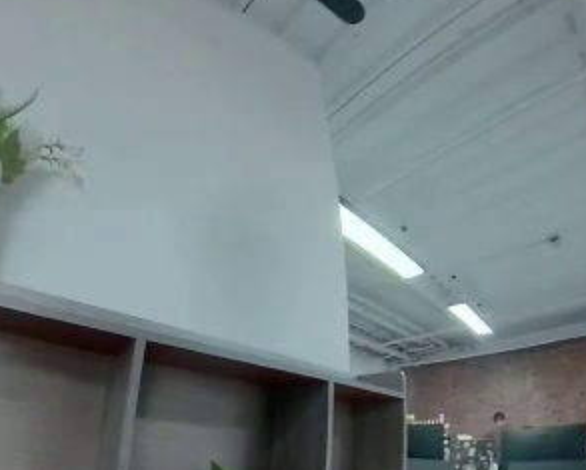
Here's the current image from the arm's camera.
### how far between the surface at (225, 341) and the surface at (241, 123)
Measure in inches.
about 24.5 inches

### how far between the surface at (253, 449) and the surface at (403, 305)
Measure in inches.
about 156.1 inches

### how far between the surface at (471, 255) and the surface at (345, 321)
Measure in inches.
about 111.7 inches

